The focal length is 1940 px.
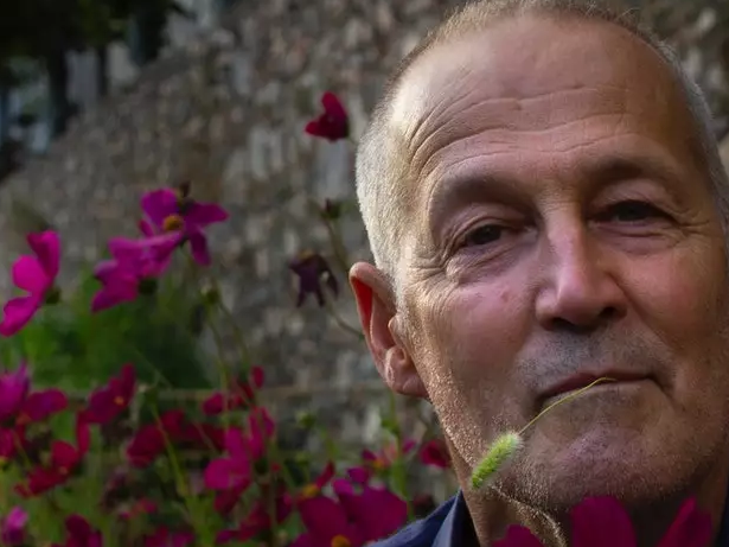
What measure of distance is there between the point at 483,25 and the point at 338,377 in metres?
5.84

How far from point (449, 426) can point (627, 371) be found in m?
0.20

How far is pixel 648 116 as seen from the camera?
5.87ft

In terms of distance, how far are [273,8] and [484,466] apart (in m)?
8.25

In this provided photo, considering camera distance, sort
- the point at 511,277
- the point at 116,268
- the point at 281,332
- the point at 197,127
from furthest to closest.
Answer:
the point at 197,127
the point at 281,332
the point at 116,268
the point at 511,277

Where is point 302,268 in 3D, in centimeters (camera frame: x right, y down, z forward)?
(-9, -1, 279)

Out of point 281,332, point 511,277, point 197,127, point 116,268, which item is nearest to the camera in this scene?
point 511,277

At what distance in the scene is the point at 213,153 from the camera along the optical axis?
964 centimetres

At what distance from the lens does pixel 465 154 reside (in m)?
1.79

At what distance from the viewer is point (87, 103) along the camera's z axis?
24.5 m

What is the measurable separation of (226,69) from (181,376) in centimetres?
291

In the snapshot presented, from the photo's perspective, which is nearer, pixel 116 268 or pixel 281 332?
pixel 116 268

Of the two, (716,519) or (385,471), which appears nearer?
(716,519)

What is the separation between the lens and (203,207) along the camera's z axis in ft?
9.16

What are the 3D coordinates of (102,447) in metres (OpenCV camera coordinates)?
(-0.46, 0.31, 3.40)

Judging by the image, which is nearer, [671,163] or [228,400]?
[671,163]

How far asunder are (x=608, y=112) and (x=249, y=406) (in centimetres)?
112

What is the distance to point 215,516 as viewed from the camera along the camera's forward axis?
292cm

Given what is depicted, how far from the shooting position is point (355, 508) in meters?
2.22

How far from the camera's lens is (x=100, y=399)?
9.06ft

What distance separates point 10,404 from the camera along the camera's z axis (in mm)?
2738

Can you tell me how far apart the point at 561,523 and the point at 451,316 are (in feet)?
0.69

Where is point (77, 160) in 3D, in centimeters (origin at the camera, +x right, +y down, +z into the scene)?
(-187, -74, 1261)
